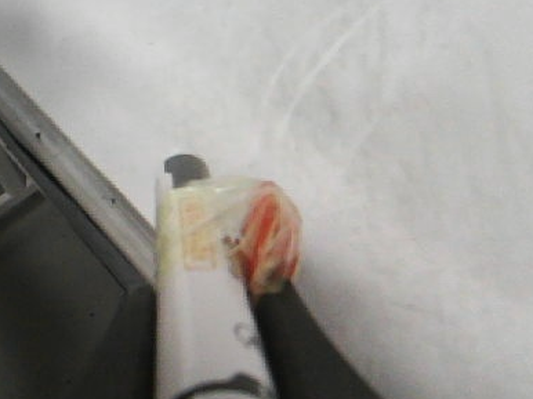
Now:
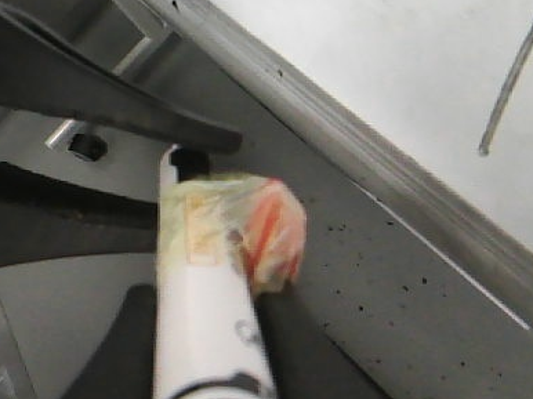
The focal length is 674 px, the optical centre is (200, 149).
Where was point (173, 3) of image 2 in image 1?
[37, 135]
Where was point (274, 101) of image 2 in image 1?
[105, 223]
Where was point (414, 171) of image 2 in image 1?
hidden
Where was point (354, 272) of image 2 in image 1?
out of view
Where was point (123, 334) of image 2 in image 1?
on the gripper
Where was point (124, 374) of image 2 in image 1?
on the gripper
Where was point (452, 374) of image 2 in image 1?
out of view
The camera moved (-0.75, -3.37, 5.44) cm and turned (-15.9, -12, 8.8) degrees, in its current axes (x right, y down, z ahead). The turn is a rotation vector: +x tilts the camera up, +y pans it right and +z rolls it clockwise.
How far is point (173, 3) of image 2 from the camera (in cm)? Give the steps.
Match in image 1: (37, 135)
Lens distortion: small
Corrected for the turn = (37, 135) rotated by (15.9, 12, -8.8) degrees = (163, -40)
Shift in y = -40 - 3 = -43 px
Pixels from centre = -40 - 149 = -189 px
Depth = (focal length * move down - pixels from centre * move ahead) / shift = (674 * (-3.37) - (-189) * 5.44) / (-43) = (-2271.38 - (-1028.16)) / (-43) = -1243.22 / (-43) = 28.9 cm
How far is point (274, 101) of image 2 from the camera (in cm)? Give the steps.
Match in image 1: (105, 223)
Lens distortion: small
Corrected for the turn = (105, 223) rotated by (15.9, 12, -8.8) degrees = (245, 38)
Shift in y = 38 - 101 = -63 px
Pixels from centre = 38 - 149 = -111 px
Depth = (focal length * move down - pixels from centre * move ahead) / shift = (674 * (-3.37) - (-111) * 5.44) / (-63) = (-2271.38 - (-603.84)) / (-63) = -1667.54 / (-63) = 26.5 cm
